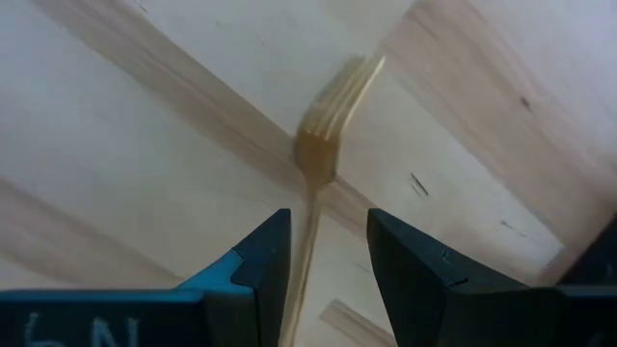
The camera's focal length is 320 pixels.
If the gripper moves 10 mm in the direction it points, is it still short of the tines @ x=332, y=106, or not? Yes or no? Yes.
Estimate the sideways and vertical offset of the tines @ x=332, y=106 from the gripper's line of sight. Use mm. 1 mm to the left and 36 mm up.
